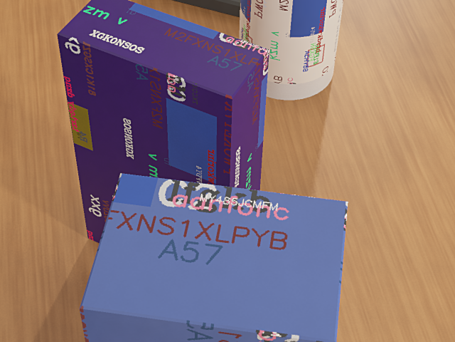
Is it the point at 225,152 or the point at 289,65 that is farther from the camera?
the point at 289,65

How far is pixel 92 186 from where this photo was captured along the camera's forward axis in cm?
52.2

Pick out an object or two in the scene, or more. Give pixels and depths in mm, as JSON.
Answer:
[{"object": "box", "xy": [159, 102], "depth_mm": 444}]

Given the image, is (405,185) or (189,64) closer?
(189,64)

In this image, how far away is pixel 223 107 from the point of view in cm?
42.5

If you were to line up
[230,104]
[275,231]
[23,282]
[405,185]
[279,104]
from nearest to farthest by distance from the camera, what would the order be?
[275,231] → [230,104] → [23,282] → [405,185] → [279,104]

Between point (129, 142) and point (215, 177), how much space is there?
0.163 ft

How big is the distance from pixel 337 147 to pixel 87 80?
21.6 centimetres

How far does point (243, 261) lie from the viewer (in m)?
0.342

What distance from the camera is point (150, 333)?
1.093 ft

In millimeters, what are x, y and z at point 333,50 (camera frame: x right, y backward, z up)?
(72, -637, 82)

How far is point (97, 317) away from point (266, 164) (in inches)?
11.49

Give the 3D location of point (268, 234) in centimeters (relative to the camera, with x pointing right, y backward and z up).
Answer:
(1.5, -35.1, -2.4)

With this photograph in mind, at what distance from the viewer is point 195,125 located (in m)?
0.443

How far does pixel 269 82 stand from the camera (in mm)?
640

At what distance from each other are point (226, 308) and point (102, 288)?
0.148 ft

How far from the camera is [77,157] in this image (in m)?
0.510

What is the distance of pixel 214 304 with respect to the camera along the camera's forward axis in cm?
32.9
